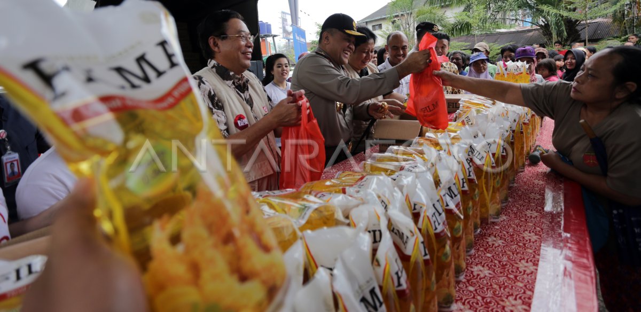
> Who's closer to the camera, the cardboard box at (396, 132) or the red plastic bag at (428, 92)?
Comparing how far the cardboard box at (396, 132) and the red plastic bag at (428, 92) are from the camera, the nearer is the red plastic bag.
> What distance separates the man wearing eyeglasses at (242, 98) from the camera?
Along the camera's viewing axis, the man wearing eyeglasses at (242, 98) is 1.71 metres out.
> Work out how far the police officer at (345, 89) is from the man wearing eyeglasses at (242, 98).
In the real scene, the police officer at (345, 89) and the man wearing eyeglasses at (242, 98) are separated by 0.54 metres, point to point.
> For this image, determine the depth of the police officer at (345, 89).
The police officer at (345, 89) appears at a camera distance of 2.02 metres.
